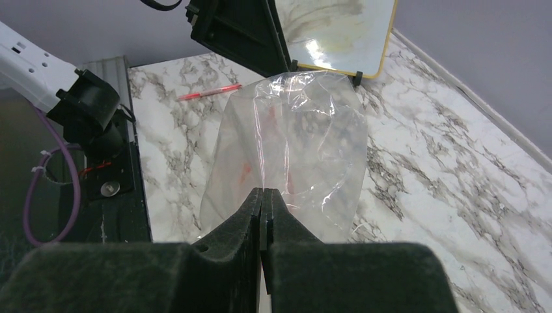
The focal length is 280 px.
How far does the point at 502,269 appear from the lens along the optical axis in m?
0.414

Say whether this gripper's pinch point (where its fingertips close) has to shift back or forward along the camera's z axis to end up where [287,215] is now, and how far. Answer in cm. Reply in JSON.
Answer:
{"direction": "back", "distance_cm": 4.7}

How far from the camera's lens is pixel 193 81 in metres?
0.638

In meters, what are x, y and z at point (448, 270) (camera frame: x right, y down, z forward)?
(0.250, 0.164, 0.410)

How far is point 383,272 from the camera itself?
0.105ft

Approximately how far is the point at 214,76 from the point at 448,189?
1.743 feet

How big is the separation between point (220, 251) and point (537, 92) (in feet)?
2.372

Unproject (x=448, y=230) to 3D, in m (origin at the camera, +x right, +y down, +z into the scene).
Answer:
(0.272, 0.115, 0.447)

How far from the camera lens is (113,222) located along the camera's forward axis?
0.431 m

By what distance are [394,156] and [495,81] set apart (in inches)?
12.49

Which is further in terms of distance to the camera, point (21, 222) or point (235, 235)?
point (21, 222)

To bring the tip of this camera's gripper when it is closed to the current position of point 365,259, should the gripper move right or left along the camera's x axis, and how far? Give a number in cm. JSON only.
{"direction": "right", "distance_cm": 1.7}

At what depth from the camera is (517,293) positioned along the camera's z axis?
1.294ft

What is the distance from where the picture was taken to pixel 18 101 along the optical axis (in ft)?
1.877

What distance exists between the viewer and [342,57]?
62.8 cm

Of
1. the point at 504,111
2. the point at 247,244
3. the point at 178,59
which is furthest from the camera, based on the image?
the point at 178,59

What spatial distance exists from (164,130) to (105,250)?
55.7 centimetres

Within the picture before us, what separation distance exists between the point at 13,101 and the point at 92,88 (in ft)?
1.040

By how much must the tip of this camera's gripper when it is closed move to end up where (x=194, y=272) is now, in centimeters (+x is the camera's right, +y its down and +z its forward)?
(-0.3, -0.5, -11.6)

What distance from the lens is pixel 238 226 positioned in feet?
0.298

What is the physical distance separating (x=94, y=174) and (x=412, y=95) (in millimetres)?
661

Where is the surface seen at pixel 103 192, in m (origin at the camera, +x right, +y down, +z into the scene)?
(-0.282, 0.055, 0.453)

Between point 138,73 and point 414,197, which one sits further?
point 138,73

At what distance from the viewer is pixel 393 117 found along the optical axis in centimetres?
59.3

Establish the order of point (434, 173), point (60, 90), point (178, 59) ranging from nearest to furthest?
point (60, 90) < point (434, 173) < point (178, 59)

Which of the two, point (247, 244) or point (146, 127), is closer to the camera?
point (247, 244)

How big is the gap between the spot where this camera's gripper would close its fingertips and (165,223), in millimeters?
342
